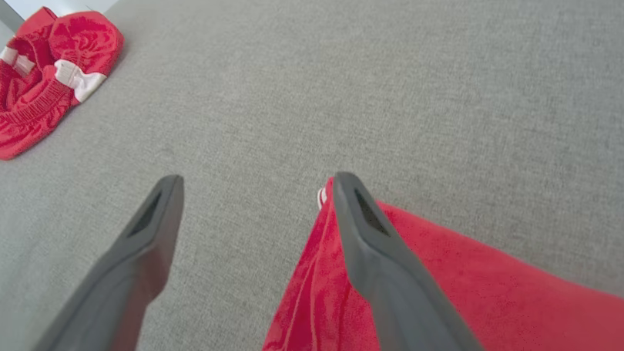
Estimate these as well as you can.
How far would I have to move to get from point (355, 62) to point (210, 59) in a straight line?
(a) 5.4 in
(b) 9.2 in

a

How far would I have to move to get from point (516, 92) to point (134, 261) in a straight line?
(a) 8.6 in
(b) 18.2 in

a

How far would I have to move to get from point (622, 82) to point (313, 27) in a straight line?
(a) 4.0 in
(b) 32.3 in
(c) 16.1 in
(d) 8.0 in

d

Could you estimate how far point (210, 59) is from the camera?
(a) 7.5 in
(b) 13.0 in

b

